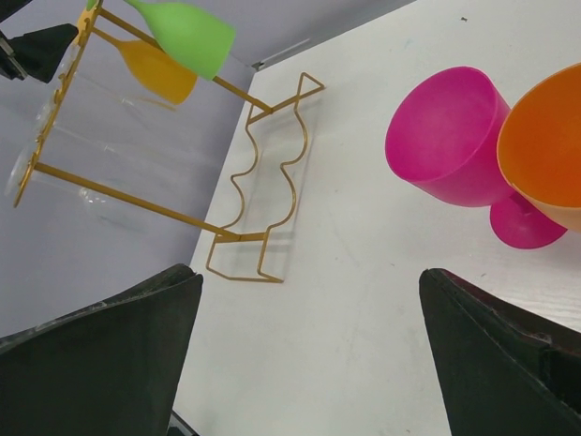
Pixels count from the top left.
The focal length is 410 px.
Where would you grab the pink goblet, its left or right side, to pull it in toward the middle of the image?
left

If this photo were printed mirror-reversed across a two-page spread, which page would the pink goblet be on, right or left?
left

